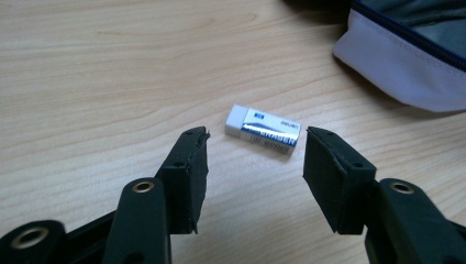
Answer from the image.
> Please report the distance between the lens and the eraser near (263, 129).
Around 138 mm.
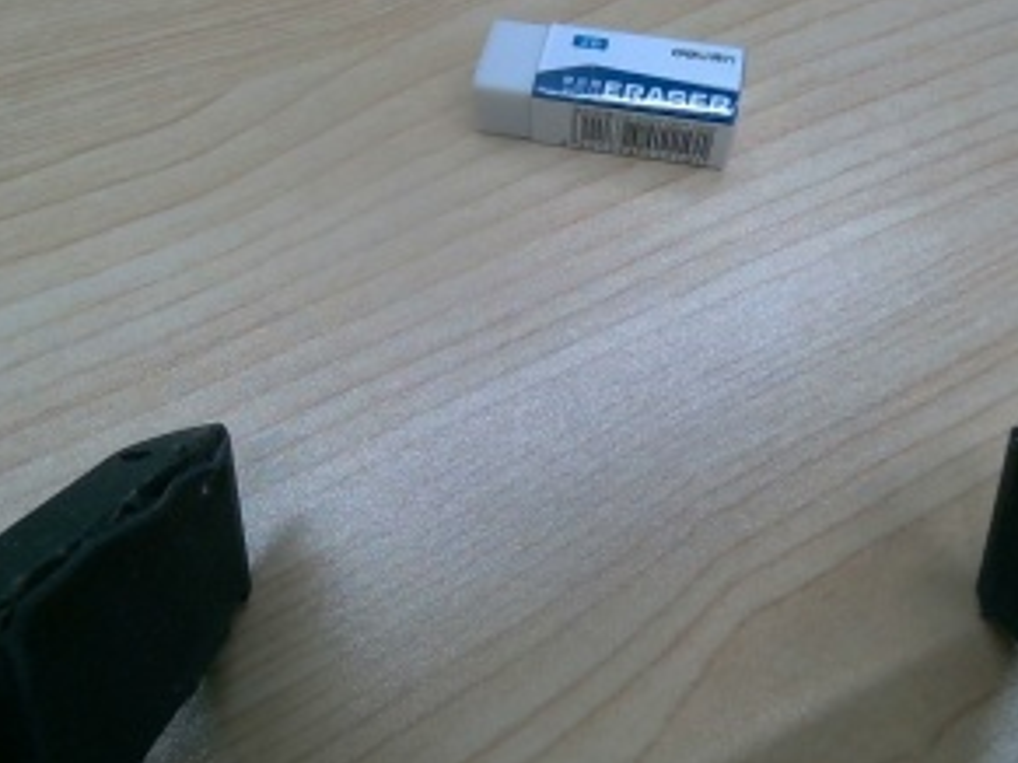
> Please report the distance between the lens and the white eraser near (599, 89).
Around 120 mm.
